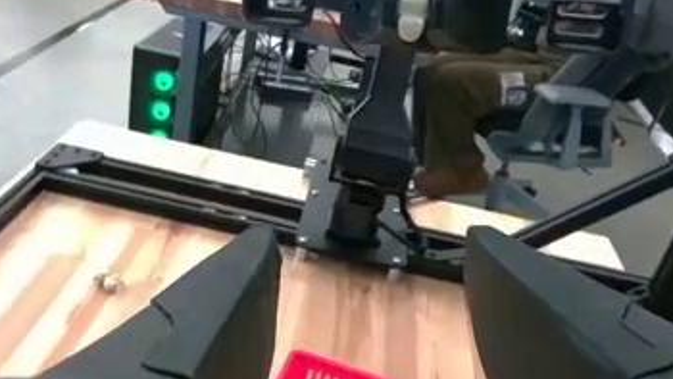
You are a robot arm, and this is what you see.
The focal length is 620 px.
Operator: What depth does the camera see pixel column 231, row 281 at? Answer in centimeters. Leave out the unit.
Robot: 8.0
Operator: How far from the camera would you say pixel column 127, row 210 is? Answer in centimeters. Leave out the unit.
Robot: 72.4
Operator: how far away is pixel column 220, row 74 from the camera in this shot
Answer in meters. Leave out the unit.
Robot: 2.362
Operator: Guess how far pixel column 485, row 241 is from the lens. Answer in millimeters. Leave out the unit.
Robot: 98
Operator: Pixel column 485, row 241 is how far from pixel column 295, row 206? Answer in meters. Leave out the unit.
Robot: 0.679
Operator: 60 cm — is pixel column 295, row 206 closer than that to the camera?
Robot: No
